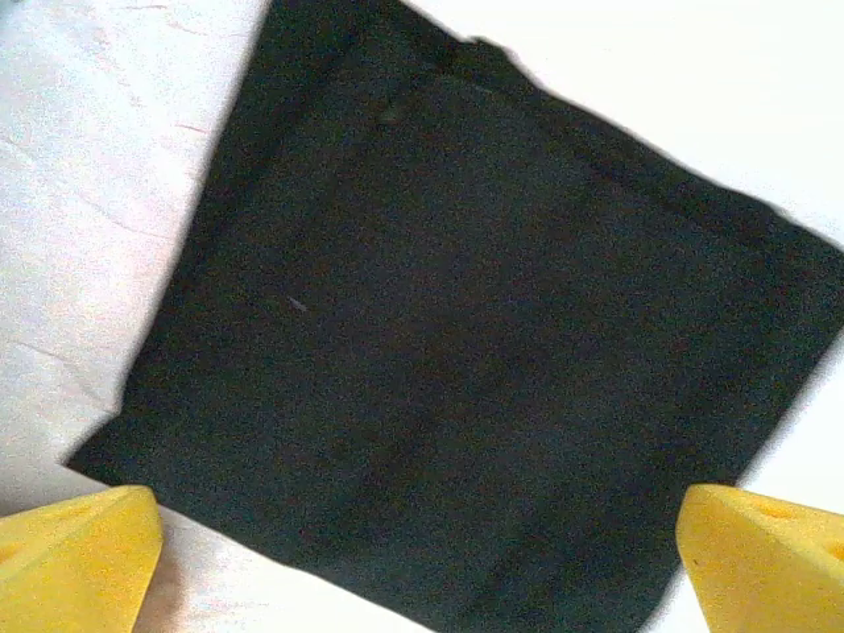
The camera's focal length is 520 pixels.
Q: Are the gripper and the black cloth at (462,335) aligned to within 1.3 inches?
A: yes
Q: Along the approach direction, how far must the gripper still advance to reach the black cloth in inches? Just the number.
A: 3.5
